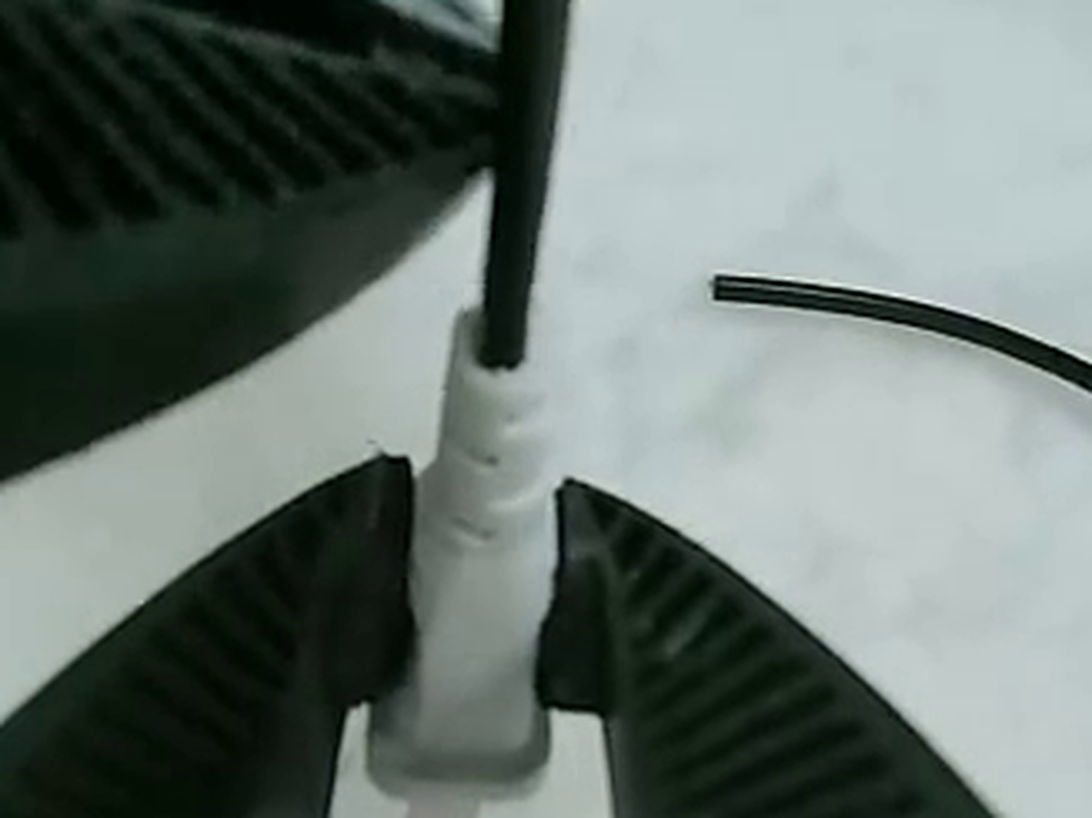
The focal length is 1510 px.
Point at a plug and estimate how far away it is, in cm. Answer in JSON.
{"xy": [462, 652], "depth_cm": 12.5}
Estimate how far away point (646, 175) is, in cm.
28.7
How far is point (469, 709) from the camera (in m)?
0.127
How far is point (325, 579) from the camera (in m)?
0.113
